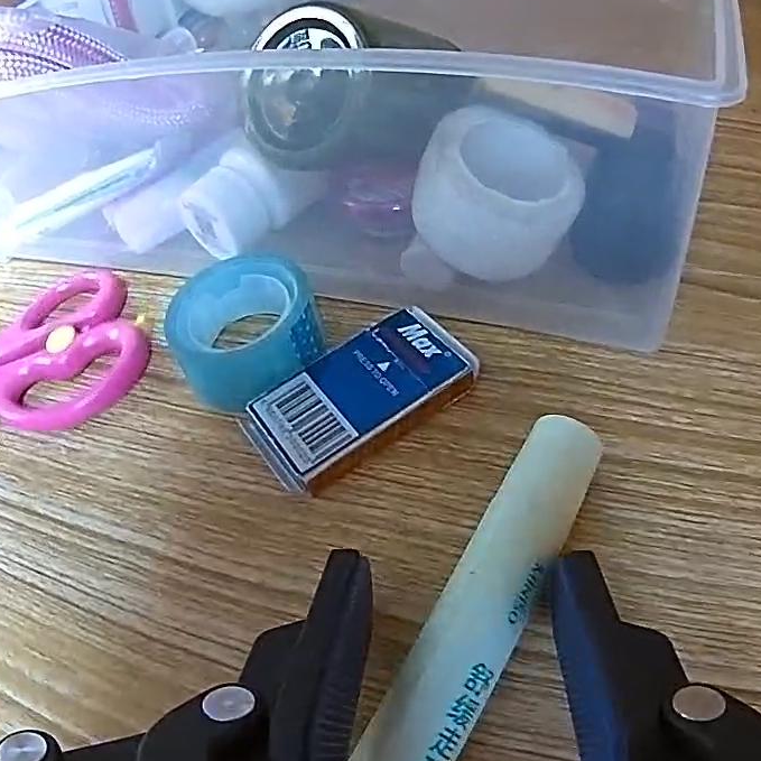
If the pale green tube at <409, 749> were picked up and set down at the blue tape roll at <234, 288>, which way would it have moved across the image: left or right? Answer: left
Does the blue tape roll at <234, 288> span less than 3 inches in width? (Y/N) Answer: Y.
The pale green tube at <409, 749> is fixed in place. Closer to the camera or farther from it: which way does the blue tape roll at <234, 288> have to go to reach it? Answer: closer
Ignoring left and right, is the pale green tube at <409, 749> up or down from the blue tape roll at <234, 288> in the picture? Answer: down
